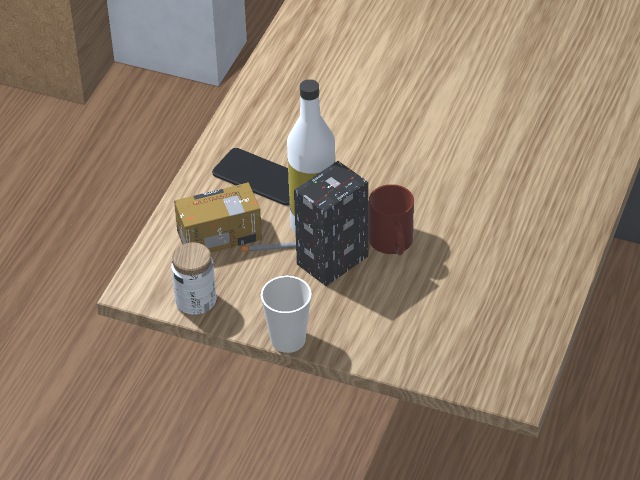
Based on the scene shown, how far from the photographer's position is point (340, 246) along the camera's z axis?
9.716ft

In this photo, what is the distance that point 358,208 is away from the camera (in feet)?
9.644

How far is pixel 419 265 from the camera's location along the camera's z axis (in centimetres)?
302.5

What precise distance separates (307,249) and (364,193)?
0.441ft

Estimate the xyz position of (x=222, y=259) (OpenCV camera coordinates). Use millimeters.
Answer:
(-158, 32, 3042)

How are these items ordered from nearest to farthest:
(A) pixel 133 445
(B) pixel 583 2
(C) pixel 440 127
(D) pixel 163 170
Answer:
(C) pixel 440 127 → (B) pixel 583 2 → (A) pixel 133 445 → (D) pixel 163 170

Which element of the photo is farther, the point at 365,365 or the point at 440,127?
the point at 440,127

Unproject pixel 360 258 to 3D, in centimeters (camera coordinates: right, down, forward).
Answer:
(6.5, 3.0, 302.5)

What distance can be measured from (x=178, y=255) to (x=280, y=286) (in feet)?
0.549

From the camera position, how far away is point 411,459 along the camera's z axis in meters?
3.717

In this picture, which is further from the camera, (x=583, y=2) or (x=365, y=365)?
(x=583, y=2)

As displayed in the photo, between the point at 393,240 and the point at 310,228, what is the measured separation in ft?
0.527

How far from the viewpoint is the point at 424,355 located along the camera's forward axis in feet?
9.487

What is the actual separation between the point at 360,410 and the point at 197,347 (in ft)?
1.253

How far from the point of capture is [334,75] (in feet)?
11.005

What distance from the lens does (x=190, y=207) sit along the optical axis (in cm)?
302.2

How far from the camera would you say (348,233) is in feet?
9.704

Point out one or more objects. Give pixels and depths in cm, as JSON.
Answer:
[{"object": "cup", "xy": [286, 312], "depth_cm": 281.8}, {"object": "phone", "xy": [255, 173], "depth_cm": 316.9}]
